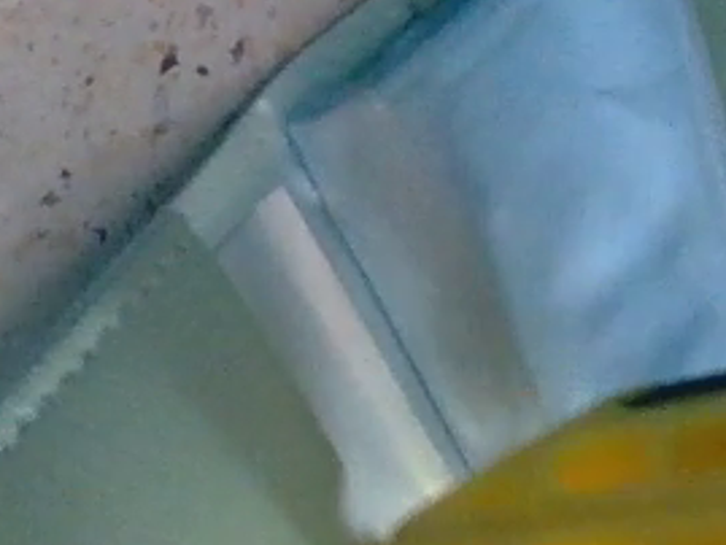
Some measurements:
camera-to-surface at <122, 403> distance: 115 mm
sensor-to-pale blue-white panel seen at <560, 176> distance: 158 mm
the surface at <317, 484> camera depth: 136 mm
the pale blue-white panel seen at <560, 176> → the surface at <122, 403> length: 75 mm
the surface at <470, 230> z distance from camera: 147 mm
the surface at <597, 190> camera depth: 164 mm
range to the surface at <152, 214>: 116 mm
